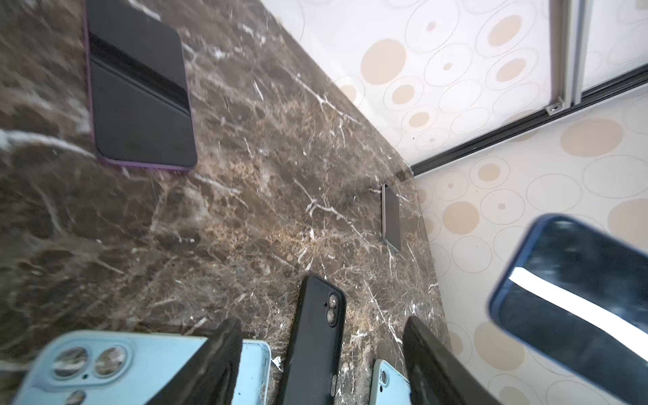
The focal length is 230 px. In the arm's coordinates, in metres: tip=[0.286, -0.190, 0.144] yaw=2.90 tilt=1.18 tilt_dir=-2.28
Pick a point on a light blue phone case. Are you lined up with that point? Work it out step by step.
Light blue phone case: pixel (158, 353)
Where the gripper would land if it went straight down: (185, 336)
Gap right in the image ≈ -0.016 m
Gap up in the image ≈ -0.010 m
Image right, in the arm's axes = (cos(yaw), sin(yaw)) = (cos(2.90), sin(2.90)) = (-0.971, 0.239)
Image up, in the arm's axes = (-sin(yaw), cos(yaw)) = (-0.239, -0.971)
Move = gap right × image right + gap up × image up = -0.016 × (-0.971, 0.239) + (-0.010) × (-0.239, -0.971) = (0.018, 0.006) m
New position = tip + move = (0.286, -0.190) + (0.018, 0.006) = (0.304, -0.184) m
Length of the move = √(0.018² + 0.006²) = 0.019 m
Lined up (within 0.02 m)? 0.019 < 0.02, so yes
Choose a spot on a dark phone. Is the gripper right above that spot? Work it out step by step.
Dark phone: pixel (309, 380)
Where the gripper would land if it went straight down: (185, 336)
Gap right in the image ≈ 0.133 m
Gap up in the image ≈ -0.038 m
Image right, in the arm's axes = (cos(yaw), sin(yaw)) = (cos(2.90), sin(2.90)) = (-0.971, 0.239)
Image up, in the arm's axes = (-sin(yaw), cos(yaw)) = (-0.239, -0.971)
Move = gap right × image right + gap up × image up = 0.133 × (-0.971, 0.239) + (-0.038) × (-0.239, -0.971) = (-0.120, 0.069) m
New position = tip + move = (0.286, -0.190) + (-0.120, 0.069) = (0.166, -0.121) m
Length of the move = √((-0.120)² + 0.069²) = 0.138 m
Lined up (within 0.02 m)? 0.138 ≥ 0.02, so no
